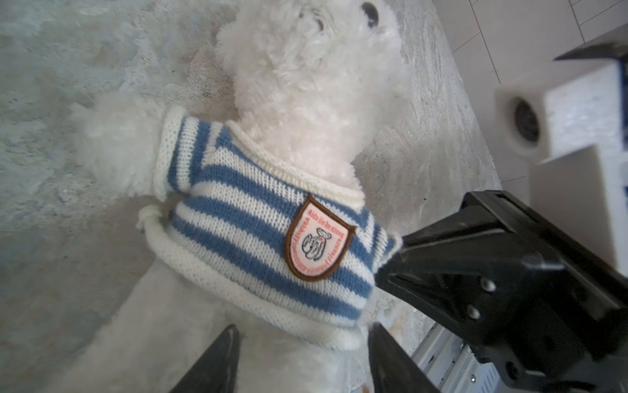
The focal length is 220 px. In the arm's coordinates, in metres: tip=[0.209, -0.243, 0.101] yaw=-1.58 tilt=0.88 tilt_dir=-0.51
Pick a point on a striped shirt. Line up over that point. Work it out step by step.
Striped shirt: at (257, 244)
Spot straight below the gripper: (290, 331)
Gap right in the image ≈ -0.017 m
Gap up in the image ≈ 0.036 m
Image right, in the arm's axes = (cos(yaw), sin(yaw)) = (cos(-1.58), sin(-1.58)) = (-0.009, -1.000)
Image up, in the arm's axes = (-sin(yaw), cos(yaw)) = (1.000, -0.009)
Move = gap right · image right + gap up · image up = -0.017 · (-0.009, -1.000) + 0.036 · (1.000, -0.009) = (0.036, 0.017) m
New position = tip + move = (0.209, -0.243) + (0.036, 0.017) = (0.245, -0.226) m
Length of the move = √(0.036² + 0.017²) = 0.040 m
Already lined up (within 0.02 m)? 0.040 ≥ 0.02, so no
